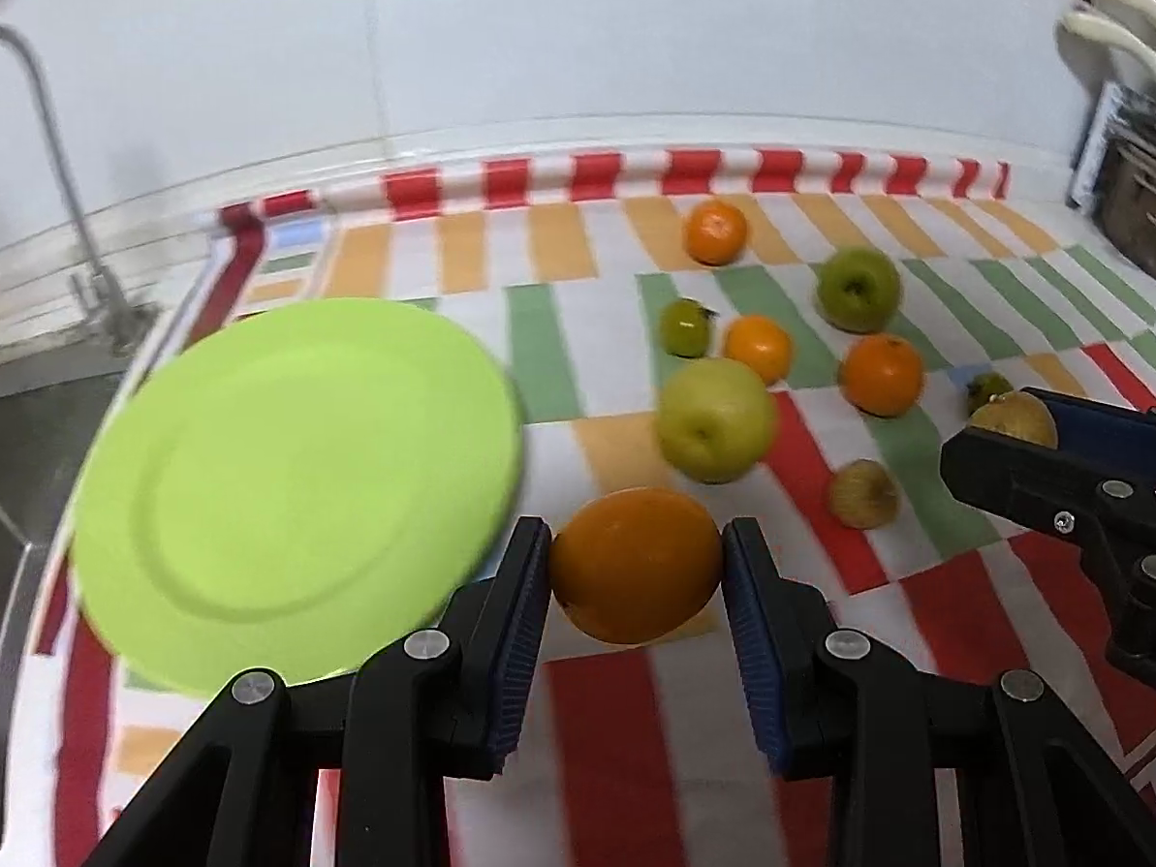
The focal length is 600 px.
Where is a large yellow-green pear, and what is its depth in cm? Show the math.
Pixel: (715, 420)
Endpoints: (699, 360), (732, 481)
Apparent size = sqrt((732 - 699)^2 + (481 - 360)^2) = 125 px
Real size ≈ 4.9 cm
Distance = focal length * real size / apparent size = 600 * 4.9 / 125 = 23.5 cm
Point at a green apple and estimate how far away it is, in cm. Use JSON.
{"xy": [857, 289], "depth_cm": 30.7}
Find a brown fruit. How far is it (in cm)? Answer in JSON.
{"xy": [862, 493], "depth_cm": 21.5}
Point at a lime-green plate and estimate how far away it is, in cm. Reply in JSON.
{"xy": [293, 488], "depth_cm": 22.1}
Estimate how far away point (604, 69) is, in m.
0.39
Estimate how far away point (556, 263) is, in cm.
36.6
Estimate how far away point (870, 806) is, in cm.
4.9
